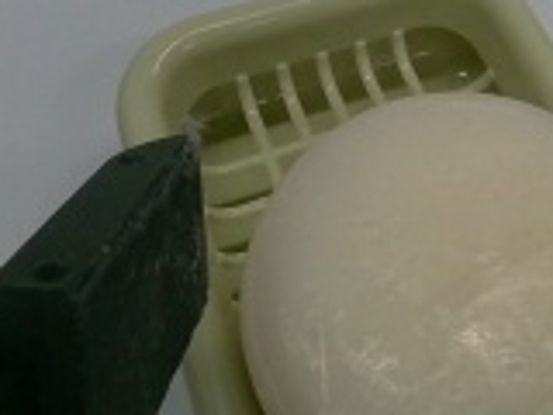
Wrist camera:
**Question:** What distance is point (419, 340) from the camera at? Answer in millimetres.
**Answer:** about 94 mm

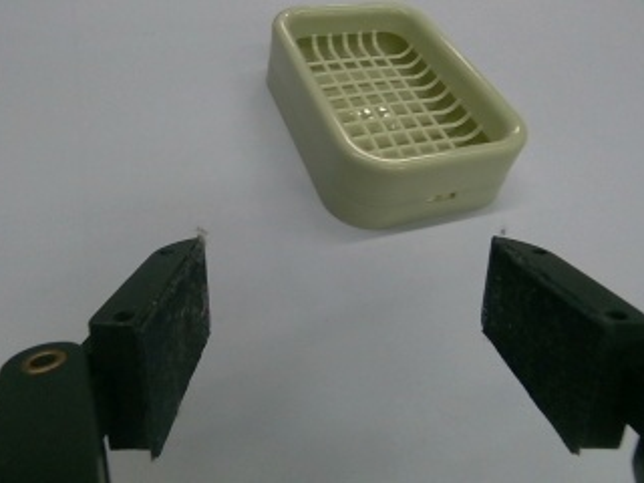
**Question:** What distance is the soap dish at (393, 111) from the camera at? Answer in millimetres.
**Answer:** about 205 mm

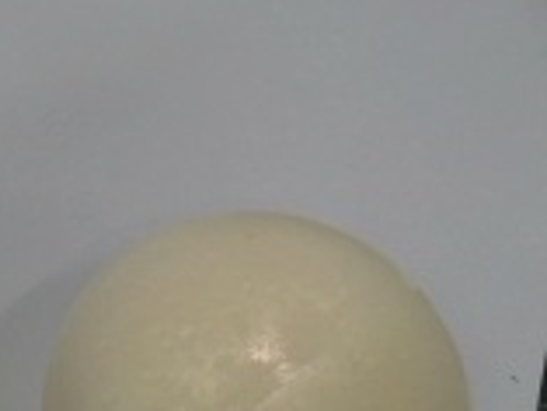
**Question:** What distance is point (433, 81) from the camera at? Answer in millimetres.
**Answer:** about 205 mm

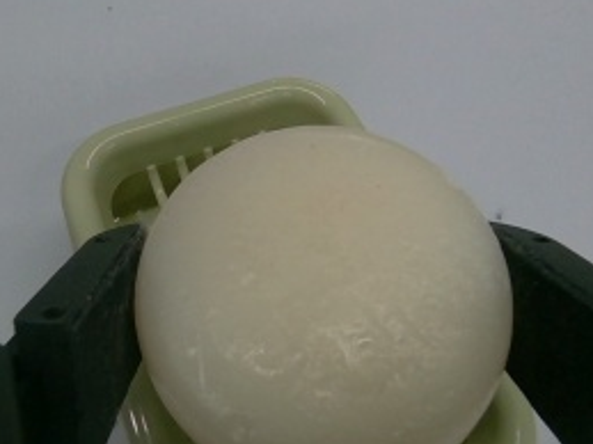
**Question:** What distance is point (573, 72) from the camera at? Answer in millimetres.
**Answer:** about 209 mm

